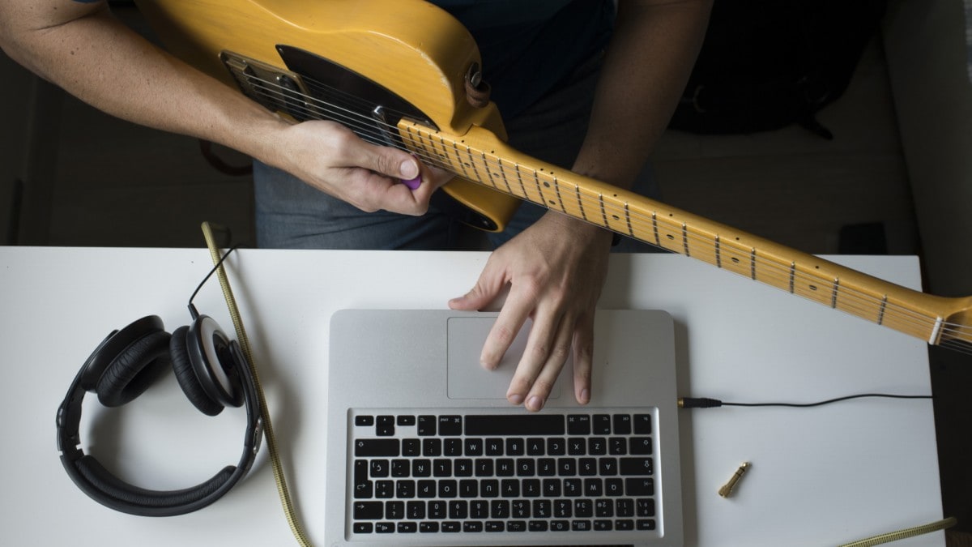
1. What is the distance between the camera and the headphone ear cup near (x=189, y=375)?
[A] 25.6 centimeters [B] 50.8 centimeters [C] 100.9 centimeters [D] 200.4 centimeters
C
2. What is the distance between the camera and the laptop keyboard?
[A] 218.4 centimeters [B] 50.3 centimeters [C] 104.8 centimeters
C
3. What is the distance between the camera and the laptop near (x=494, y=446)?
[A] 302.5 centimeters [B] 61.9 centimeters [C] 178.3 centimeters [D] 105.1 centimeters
D
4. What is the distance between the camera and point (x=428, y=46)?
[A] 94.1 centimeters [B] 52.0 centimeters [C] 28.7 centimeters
A
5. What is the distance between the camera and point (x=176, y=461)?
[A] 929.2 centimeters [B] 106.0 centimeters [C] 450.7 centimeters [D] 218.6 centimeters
B
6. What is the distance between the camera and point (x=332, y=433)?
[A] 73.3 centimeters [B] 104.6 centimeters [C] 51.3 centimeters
B
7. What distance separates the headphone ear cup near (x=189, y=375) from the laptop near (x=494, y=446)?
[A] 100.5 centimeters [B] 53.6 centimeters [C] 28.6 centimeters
C
